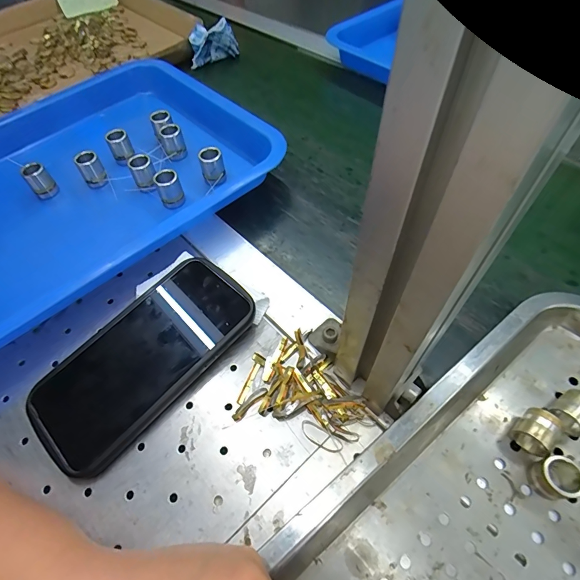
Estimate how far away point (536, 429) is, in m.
0.214
